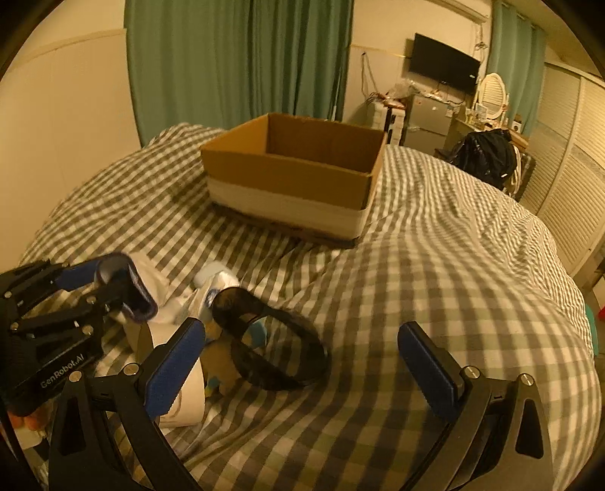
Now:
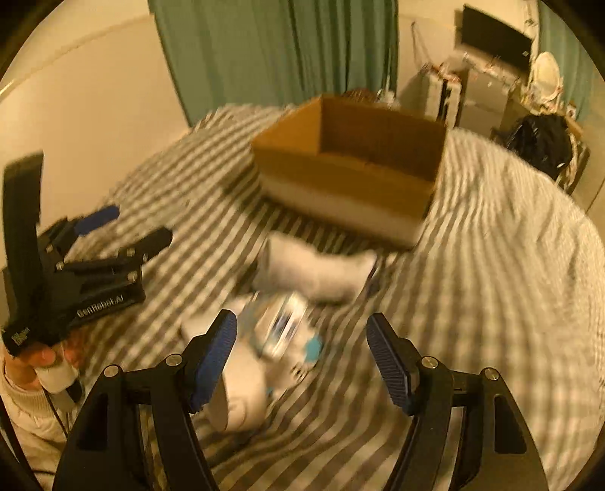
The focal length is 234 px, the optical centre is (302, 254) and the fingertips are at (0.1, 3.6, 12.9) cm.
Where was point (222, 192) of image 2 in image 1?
[170, 198]
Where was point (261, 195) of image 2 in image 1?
[208, 202]
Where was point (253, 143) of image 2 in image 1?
[202, 149]
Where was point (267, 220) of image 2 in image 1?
[212, 226]
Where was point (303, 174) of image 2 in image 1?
[248, 174]
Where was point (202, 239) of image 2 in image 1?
[148, 239]
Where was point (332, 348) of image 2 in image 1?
[281, 332]
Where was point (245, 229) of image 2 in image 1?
[191, 233]
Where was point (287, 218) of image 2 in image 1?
[232, 225]
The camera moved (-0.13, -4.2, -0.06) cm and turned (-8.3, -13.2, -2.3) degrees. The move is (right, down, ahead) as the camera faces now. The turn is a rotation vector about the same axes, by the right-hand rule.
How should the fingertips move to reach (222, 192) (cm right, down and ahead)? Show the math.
Match in image 1: (170, 198)
Lens distortion: too large to triangulate
Depth by eye ≈ 32.0 cm
Right of the camera ≈ -11.8 cm
Down from the camera ≈ -9.1 cm
Offset = (right, down, depth) − fingertips = (-11.8, -9.1, 32.0) − (0.1, 3.6, 12.9) = (-11.9, -12.7, 19.1) cm
Between the fingers? no
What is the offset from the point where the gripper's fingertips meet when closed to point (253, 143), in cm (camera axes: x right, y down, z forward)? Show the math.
Match in image 1: (202, 149)
Lens distortion: too large to triangulate
Depth by eye ≈ 25.5 cm
Right of the camera ≈ -6.0 cm
Down from the camera ≈ -13.4 cm
Offset = (right, down, depth) − fingertips = (-6.0, -13.4, 25.5) − (0.1, 3.6, 12.9) = (-6.1, -17.0, 12.6) cm
Between the fingers? no
